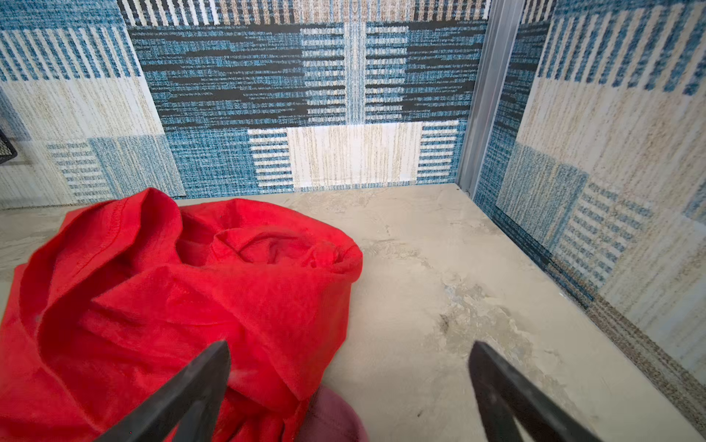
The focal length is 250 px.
(1) How far ahead, along the approach direction, is the cloth at pixel <153, 278> from the gripper fingers? In centimetres, please. Answer in JSON.
Solution: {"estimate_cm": 5.6}
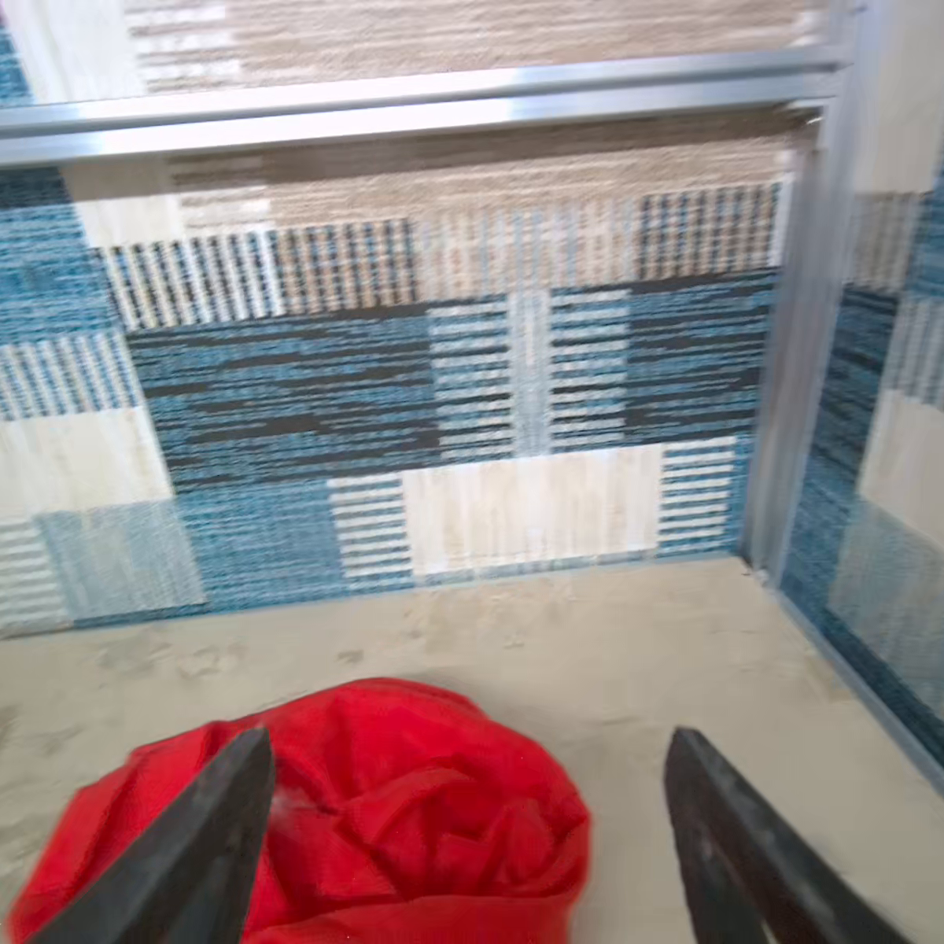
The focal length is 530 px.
(2) How far ahead, along the approach direction, is the cloth at pixel <426, 824> from the gripper fingers? In centimetres, please. Answer in JSON.
Solution: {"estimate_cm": 8.6}
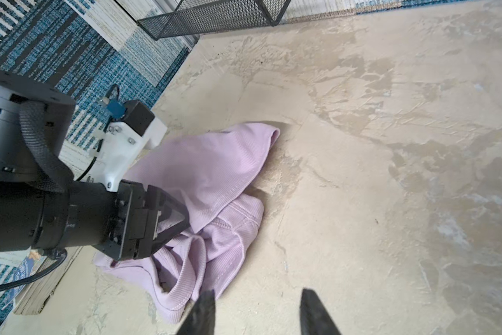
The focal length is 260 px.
(3) How far ahead, along the approach direction, is the cloth at pixel <203, 168> from the gripper fingers? In centimetres, please. Answer in JSON.
Solution: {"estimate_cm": 24.2}
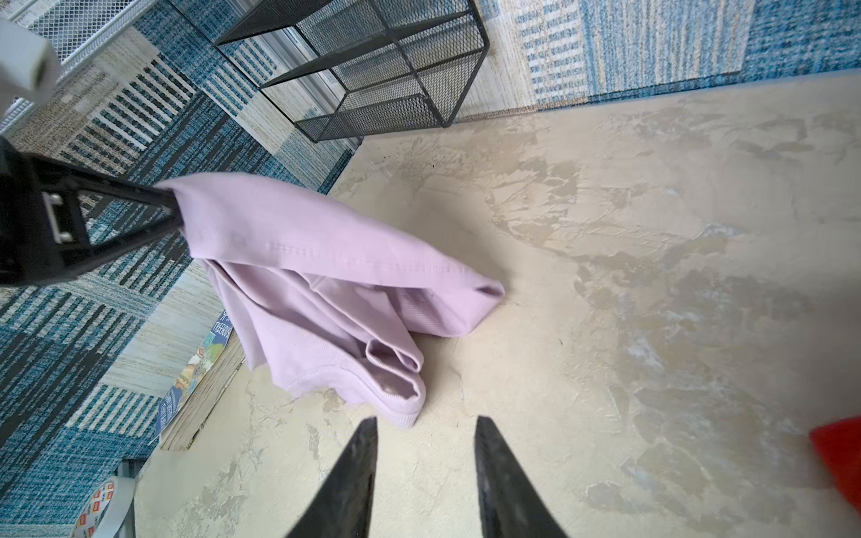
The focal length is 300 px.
(4) How far ahead, along the approach direction, is the cloth at pixel <327, 284> from the gripper fingers? In centimetres, please. Answer in JSON.
Solution: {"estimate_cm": 14.9}
